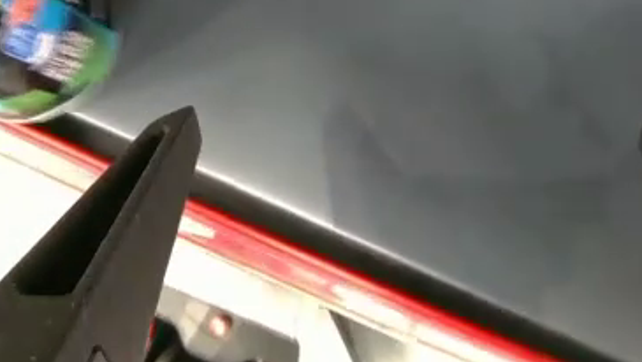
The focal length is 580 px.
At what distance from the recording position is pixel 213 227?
0.193 metres

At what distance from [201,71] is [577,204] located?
0.128 metres

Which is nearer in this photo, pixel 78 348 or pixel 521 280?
pixel 78 348

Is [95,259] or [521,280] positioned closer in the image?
[95,259]

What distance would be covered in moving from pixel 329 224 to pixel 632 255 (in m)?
0.094

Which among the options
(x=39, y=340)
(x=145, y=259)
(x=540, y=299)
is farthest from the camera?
(x=540, y=299)

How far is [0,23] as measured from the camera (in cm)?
15.1

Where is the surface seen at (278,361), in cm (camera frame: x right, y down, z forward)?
(-6.1, 27.1, 89.6)

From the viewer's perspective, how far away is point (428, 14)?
18.5 centimetres

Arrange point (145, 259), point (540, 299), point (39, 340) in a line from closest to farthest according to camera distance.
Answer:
point (39, 340)
point (145, 259)
point (540, 299)

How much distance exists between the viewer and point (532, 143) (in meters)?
0.177

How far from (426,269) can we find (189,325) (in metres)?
0.788

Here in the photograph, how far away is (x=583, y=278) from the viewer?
0.172 m

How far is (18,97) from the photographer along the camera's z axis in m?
0.177

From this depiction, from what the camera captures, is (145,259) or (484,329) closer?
(145,259)

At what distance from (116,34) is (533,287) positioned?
15.8cm

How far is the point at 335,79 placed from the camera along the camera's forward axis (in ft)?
0.611

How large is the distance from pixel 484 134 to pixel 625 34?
0.187 feet

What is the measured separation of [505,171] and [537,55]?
0.039 m

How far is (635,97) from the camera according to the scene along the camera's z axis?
17.5 cm

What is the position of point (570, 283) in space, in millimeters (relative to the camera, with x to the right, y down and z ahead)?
(76, 32, 173)

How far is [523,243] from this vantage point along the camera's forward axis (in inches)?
6.90

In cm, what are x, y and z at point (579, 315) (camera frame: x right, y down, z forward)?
(7.9, 4.1, 17.2)
